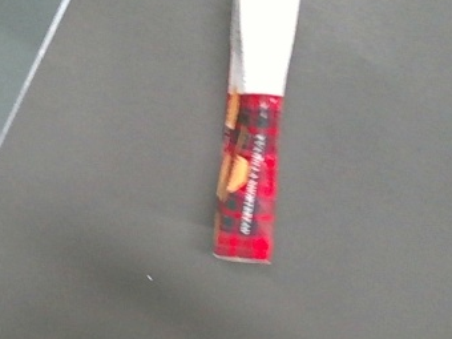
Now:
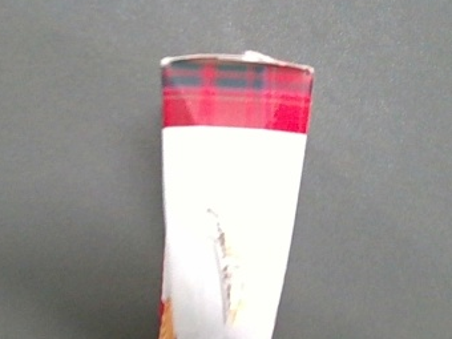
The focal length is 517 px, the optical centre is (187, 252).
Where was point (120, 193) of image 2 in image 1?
[205, 37]
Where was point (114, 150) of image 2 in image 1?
[203, 12]
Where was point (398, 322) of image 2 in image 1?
[360, 110]
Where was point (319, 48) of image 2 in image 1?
out of view
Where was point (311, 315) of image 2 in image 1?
[311, 107]
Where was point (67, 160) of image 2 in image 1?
[176, 18]
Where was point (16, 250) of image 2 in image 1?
[147, 72]
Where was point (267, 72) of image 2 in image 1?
out of view
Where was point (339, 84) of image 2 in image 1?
out of view
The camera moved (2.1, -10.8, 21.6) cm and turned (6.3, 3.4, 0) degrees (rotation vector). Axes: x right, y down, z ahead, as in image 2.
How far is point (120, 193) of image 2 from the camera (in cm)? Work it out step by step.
In image 1: (205, 37)
Lens distortion: small
Without the rotation = (205, 37) rotated by (-6.3, -3.4, 0) degrees = (174, 101)
Shift in y = 101 − 193 = -92 px
Pixels from centre = 101 − 252 = -151 px
Depth = (focal length × move down − pixels from centre × move ahead) / shift = (517 × (-10.8) − (-151) × 21.6) / (-92) = (-5583.6 − (-3261.6)) / (-92) = -2322 / (-92) = 25.2 cm
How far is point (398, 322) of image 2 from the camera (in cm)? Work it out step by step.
In image 1: (360, 110)
Lens distortion: small
Without the rotation = (360, 110) rotated by (-6.3, -3.4, 0) degrees = (323, 172)
Shift in y = 172 − 322 = -150 px
Pixels from centre = 172 − 252 = -80 px
Depth = (focal length × move down − pixels from centre × move ahead) / shift = (517 × (-10.8) − (-80) × 21.6) / (-150) = (-5583.6 − (-1728)) / (-150) = -3855.6 / (-150) = 25.7 cm
